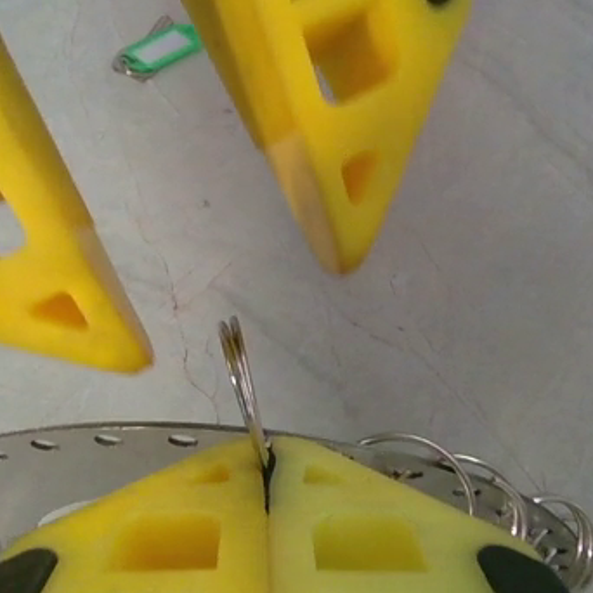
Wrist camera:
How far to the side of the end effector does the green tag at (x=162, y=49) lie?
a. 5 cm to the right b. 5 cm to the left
b
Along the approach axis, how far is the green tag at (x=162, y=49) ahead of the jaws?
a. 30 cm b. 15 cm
a
